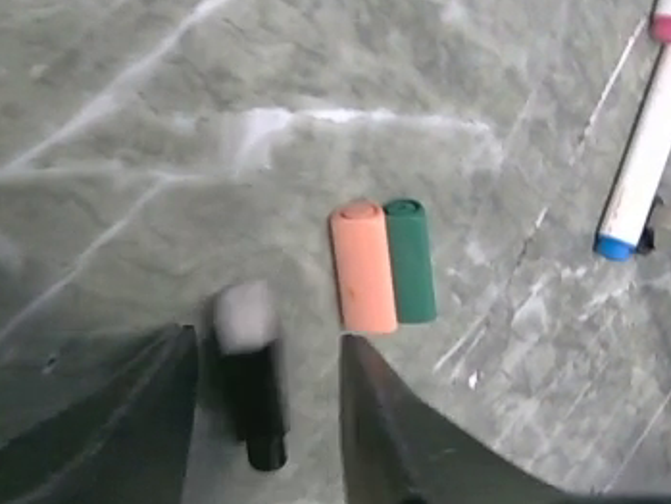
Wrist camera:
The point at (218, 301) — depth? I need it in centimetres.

15.3 centimeters

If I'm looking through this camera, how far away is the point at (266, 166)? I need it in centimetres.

15.6 centimeters

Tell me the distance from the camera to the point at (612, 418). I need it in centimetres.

32.9 centimeters

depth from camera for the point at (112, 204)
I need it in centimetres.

13.3 centimeters

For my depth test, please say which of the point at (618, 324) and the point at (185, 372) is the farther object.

the point at (618, 324)

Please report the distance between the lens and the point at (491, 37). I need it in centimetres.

20.0 centimeters

